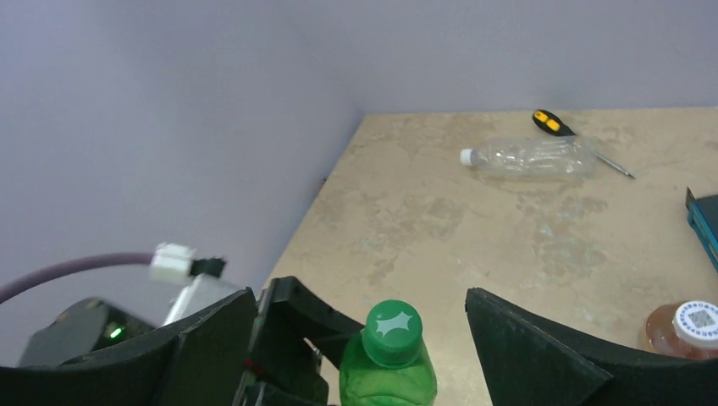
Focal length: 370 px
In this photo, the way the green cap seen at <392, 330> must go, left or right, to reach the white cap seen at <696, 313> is right.
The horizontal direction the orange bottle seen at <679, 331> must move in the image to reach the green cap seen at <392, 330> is left.
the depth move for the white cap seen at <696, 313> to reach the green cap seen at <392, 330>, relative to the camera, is closer
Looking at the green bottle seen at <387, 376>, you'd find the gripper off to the left in this shot.
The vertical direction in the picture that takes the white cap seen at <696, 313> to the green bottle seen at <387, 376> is down.
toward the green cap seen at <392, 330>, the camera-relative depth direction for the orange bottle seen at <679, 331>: closer
